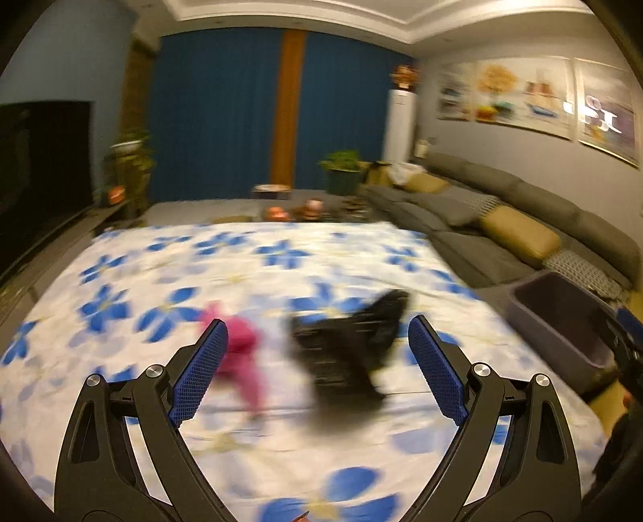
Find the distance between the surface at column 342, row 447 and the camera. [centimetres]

Close to 15.1 centimetres.

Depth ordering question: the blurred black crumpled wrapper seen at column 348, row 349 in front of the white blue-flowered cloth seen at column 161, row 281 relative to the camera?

yes

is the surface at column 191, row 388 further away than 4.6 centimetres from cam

yes

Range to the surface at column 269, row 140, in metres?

I'd say 2.862 metres.

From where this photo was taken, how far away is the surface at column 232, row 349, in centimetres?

Depth: 19.5 centimetres.

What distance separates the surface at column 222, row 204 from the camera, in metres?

2.818 metres or so.

